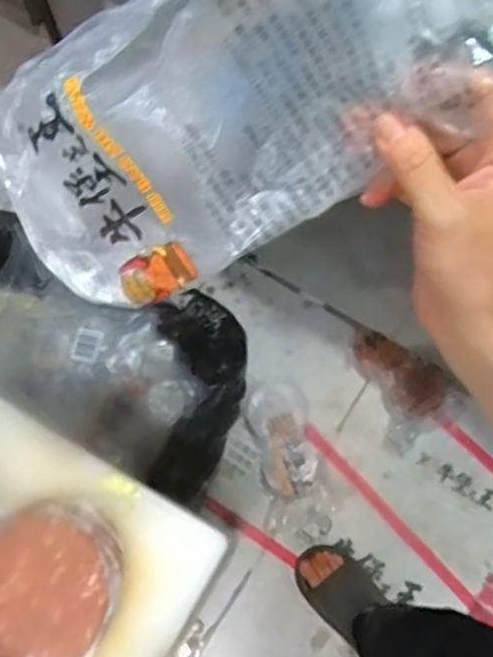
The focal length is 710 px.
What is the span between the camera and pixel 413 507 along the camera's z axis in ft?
4.519

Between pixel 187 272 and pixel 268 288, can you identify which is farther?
pixel 268 288

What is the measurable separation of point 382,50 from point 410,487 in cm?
117.0

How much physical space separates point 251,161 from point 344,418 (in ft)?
3.466

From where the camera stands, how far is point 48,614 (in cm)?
48.9

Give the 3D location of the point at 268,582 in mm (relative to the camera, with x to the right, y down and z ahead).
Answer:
(39, 462, 1273)

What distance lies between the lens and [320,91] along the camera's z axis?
34.5 cm

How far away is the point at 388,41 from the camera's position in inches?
12.67

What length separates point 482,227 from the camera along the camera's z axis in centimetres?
32.8

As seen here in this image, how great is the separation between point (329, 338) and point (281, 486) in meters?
0.301

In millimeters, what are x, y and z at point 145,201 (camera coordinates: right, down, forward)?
(-54, -67, 372)

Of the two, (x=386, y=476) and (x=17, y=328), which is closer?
(x=17, y=328)

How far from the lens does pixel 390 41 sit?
321 millimetres

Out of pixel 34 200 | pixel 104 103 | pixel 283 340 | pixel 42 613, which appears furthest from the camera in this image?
pixel 283 340

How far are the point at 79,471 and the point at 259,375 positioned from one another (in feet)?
2.901

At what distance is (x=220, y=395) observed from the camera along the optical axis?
83.6 cm

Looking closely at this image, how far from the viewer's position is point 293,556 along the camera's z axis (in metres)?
1.278

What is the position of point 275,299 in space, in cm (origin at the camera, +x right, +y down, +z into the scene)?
(5.7, -5.7, 143.9)

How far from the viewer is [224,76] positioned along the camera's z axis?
1.101 feet

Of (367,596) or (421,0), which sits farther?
(367,596)

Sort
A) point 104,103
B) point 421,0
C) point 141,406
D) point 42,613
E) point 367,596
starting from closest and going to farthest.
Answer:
point 421,0
point 104,103
point 42,613
point 141,406
point 367,596

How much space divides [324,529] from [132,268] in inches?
41.22

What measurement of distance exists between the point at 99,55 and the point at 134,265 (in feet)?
0.355
